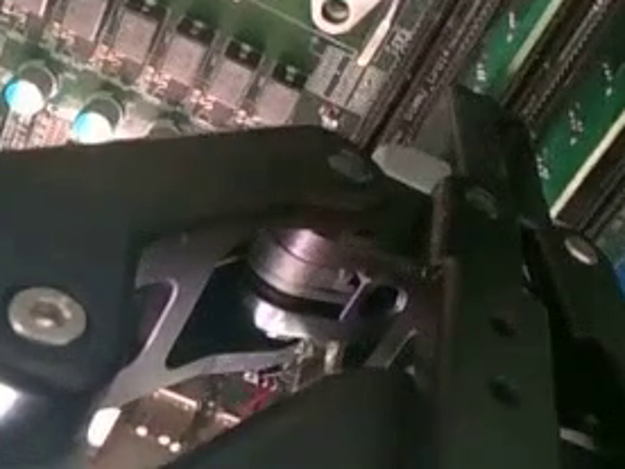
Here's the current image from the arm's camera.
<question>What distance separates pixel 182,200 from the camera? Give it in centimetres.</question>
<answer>10 centimetres</answer>
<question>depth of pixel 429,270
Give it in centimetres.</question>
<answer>11 centimetres</answer>
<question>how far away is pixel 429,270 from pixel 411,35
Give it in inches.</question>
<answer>3 inches</answer>
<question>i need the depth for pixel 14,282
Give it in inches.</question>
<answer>3 inches</answer>
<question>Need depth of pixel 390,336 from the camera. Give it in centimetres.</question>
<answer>11 centimetres</answer>
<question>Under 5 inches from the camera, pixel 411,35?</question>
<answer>no</answer>
